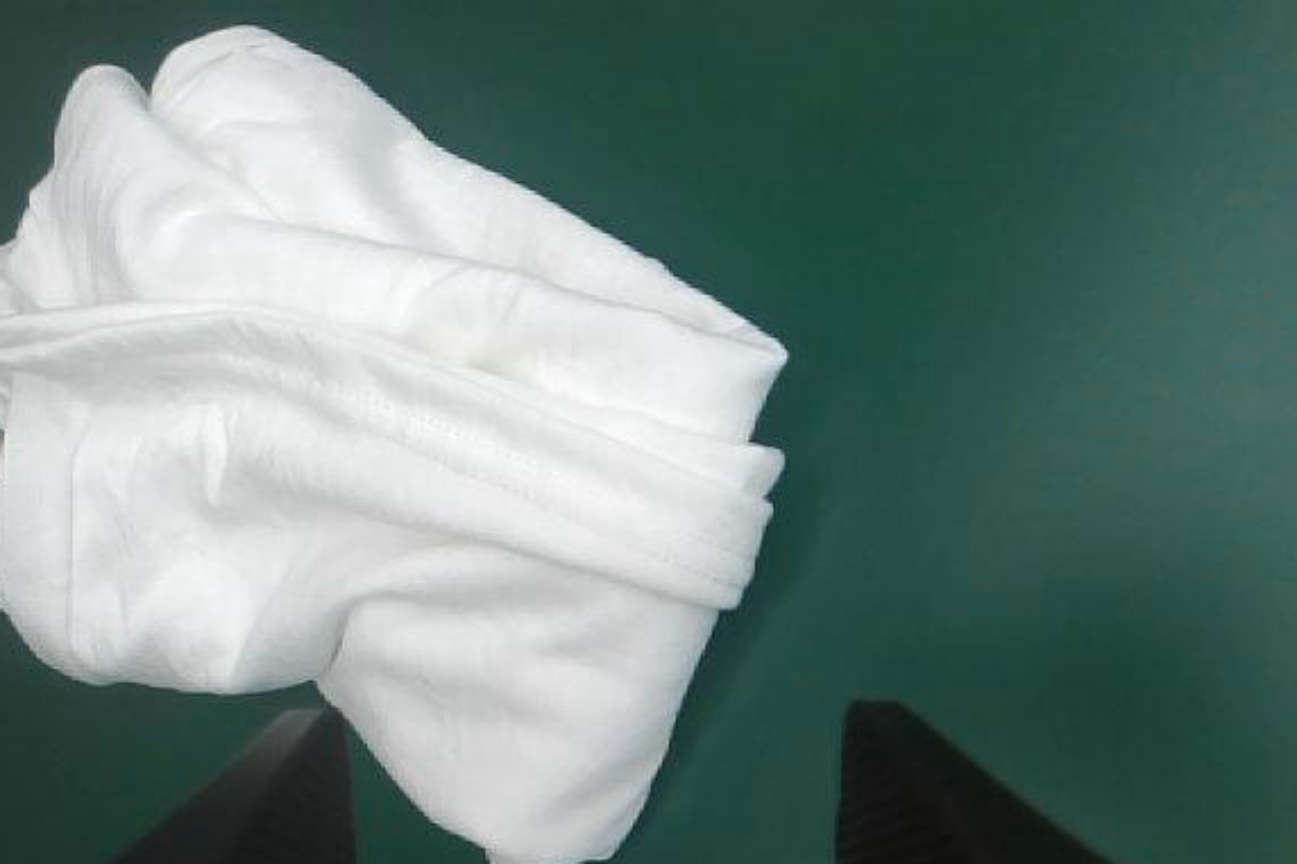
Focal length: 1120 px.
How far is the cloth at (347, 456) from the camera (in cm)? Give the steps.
Real size ≈ 13.5 cm
Opposite edges: (237, 691), (482, 170)
Size in pixels = √((482 - 237)² + (691 - 170)²) = 576 px
Depth = focal length · real size / size in pixels = 1120 · 13.5 / 576 = 26.2 cm
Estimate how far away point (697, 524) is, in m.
0.221
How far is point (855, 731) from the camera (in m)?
0.112
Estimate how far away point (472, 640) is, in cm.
24.2
